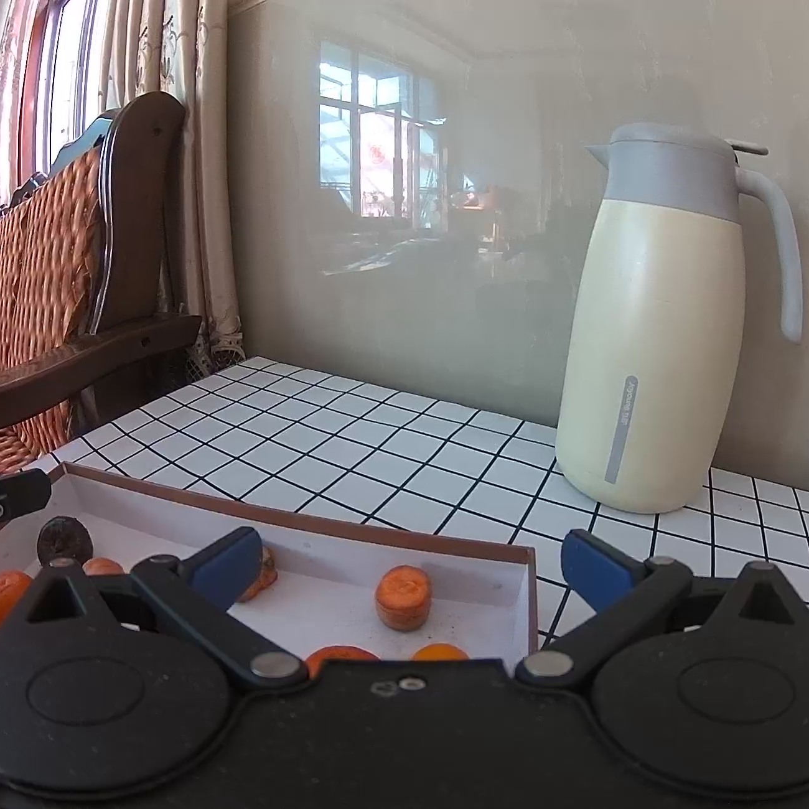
Prompt: If the image were flipped so that left becomes right, which side of the brown carrot stub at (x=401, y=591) would the dark round fruit at (x=63, y=534) be on, left or right?
Response: Right

Prompt: If I tell a helper to swap the dark round fruit at (x=63, y=534) with the brown carrot stub, in which direction would they carry the dark round fruit at (x=63, y=534) across the image, right or left?
Response: Right

